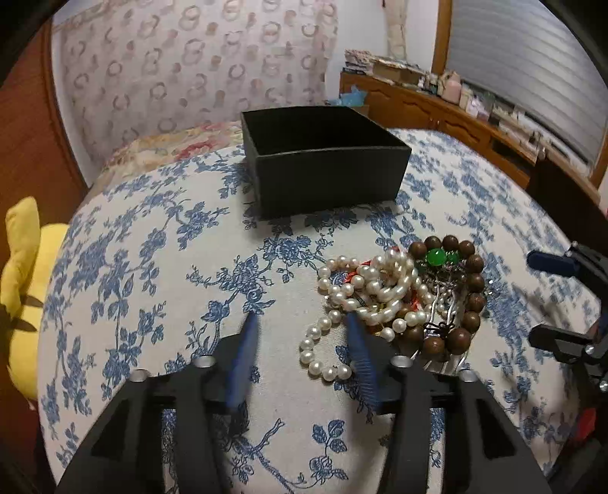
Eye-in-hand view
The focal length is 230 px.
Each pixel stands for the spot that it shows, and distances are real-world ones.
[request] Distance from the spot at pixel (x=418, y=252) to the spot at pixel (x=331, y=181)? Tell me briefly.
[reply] About 3.2 inches.
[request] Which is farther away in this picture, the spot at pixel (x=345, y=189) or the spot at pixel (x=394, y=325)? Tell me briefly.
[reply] Probably the spot at pixel (x=345, y=189).
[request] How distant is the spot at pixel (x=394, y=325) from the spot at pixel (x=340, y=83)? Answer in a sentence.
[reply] The distance is about 94.2 inches.
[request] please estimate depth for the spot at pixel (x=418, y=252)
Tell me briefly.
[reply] Around 5.7 inches.
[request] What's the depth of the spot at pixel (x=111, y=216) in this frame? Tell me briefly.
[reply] Roughly 7.5 inches.
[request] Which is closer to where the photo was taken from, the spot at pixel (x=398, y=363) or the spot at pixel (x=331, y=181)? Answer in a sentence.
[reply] That would be the spot at pixel (x=398, y=363).
